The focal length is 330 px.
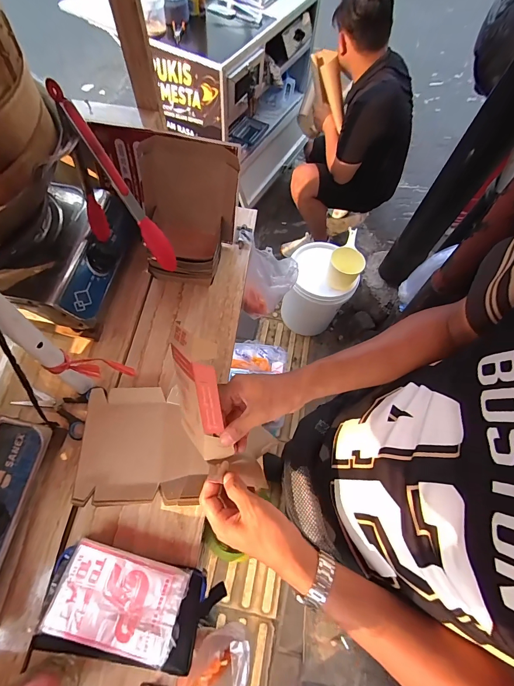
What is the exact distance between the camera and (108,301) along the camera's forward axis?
2.227 feet

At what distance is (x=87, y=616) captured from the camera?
1.389 feet

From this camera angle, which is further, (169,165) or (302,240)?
(302,240)

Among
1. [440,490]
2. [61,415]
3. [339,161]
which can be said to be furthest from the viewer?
[339,161]

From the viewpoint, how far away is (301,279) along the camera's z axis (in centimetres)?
137.0

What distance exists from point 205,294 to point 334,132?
3.487ft

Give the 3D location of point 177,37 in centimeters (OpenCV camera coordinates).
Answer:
(-28.0, -108.1, 115.0)

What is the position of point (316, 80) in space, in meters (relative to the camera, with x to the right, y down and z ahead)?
(0.238, -1.053, 1.304)

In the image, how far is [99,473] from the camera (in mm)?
509

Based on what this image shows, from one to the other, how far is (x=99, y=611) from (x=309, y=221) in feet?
5.165

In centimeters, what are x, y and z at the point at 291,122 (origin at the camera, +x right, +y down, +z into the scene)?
(17.6, -111.7, 164.7)

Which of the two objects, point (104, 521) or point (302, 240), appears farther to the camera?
point (302, 240)

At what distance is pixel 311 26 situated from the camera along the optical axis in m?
1.411

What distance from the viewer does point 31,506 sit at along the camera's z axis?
50.1 centimetres

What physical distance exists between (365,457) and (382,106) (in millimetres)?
1333

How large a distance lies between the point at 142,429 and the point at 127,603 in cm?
23.1

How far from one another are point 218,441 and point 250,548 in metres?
0.123

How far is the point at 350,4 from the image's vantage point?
1028 millimetres

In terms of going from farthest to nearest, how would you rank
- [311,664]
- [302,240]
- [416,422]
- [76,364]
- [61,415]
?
[302,240]
[311,664]
[61,415]
[76,364]
[416,422]

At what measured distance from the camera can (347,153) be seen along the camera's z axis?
1.302 meters

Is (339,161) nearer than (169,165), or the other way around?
(169,165)

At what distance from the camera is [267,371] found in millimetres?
1125

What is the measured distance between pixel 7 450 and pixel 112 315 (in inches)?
11.92
